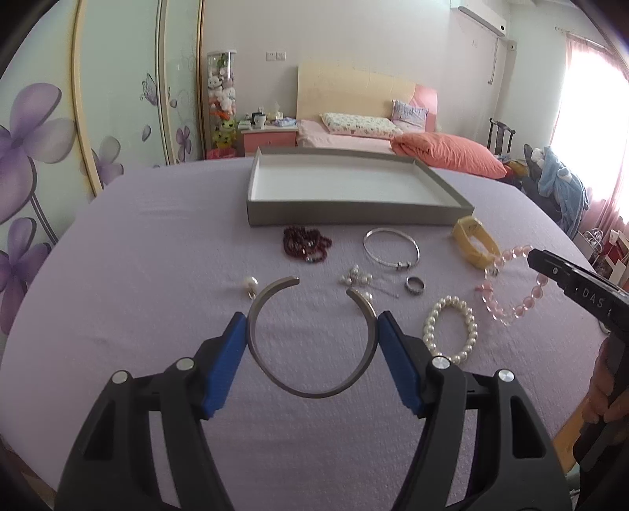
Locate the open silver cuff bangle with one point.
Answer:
(311, 342)

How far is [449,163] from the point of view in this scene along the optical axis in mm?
1160

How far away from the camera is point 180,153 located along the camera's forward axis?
4.615ft

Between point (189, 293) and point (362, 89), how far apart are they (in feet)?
7.70

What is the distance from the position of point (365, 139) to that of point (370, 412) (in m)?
1.92

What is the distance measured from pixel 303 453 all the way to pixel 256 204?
0.24 m

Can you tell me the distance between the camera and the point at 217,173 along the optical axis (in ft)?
1.29

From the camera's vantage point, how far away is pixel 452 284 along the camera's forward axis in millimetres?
233

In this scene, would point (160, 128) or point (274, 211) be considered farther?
point (160, 128)

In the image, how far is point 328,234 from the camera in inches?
10.96

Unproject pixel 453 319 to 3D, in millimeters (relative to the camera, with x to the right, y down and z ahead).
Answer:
(134, 60, 198)

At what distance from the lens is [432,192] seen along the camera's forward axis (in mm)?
397

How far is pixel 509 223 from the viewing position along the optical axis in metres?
0.37

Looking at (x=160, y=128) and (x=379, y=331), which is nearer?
(x=379, y=331)

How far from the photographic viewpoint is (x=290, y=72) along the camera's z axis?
66.64 inches

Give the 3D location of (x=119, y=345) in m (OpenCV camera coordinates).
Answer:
(-0.168, 0.077, 0.148)

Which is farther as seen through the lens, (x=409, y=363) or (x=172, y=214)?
(x=172, y=214)

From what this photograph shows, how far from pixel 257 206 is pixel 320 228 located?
3.10 inches
